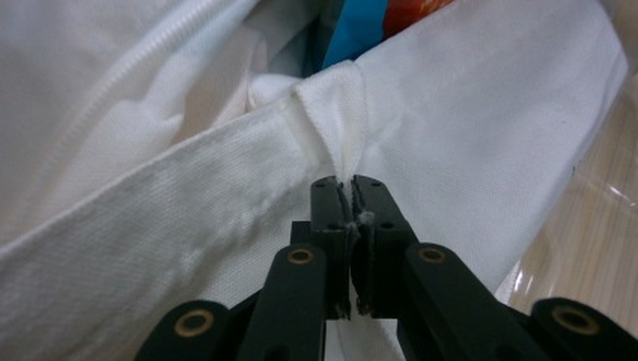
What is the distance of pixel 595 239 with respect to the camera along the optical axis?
0.164 meters

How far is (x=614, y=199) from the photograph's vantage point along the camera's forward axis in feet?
0.588

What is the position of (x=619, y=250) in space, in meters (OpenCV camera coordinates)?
(0.152, 0.035, 0.165)

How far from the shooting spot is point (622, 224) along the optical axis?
6.80 inches

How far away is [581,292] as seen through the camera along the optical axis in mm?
150

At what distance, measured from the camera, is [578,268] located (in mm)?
154

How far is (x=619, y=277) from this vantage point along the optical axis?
0.518 ft

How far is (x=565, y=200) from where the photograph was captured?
17.1cm

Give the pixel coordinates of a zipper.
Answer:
(146, 51)

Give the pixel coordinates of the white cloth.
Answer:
[331, 121]

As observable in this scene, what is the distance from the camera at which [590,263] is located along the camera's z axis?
15.7cm
